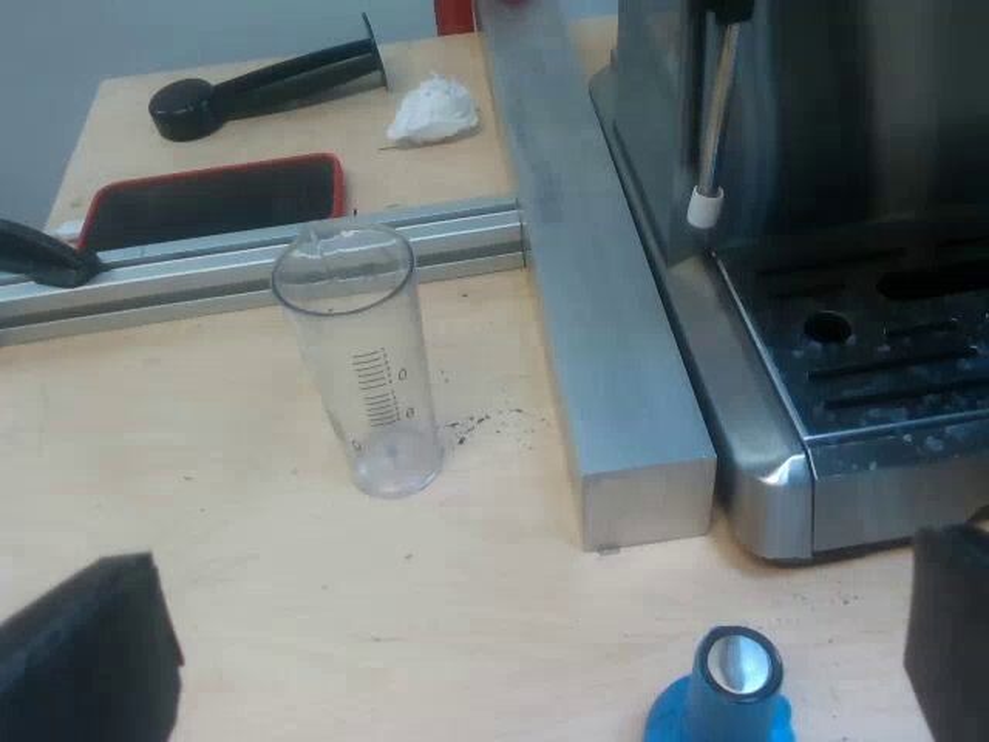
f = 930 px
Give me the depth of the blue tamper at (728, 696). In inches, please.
The blue tamper at (728, 696) sits about 10.7 inches away.
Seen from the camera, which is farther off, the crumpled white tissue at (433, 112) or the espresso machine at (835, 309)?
My answer is the crumpled white tissue.
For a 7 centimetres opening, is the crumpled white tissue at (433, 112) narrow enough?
yes
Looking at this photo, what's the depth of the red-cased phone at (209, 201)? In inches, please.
21.5 inches from the camera.
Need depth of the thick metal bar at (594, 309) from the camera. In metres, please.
Looks like 0.405 metres.
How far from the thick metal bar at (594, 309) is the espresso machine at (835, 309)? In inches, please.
~3.9 inches
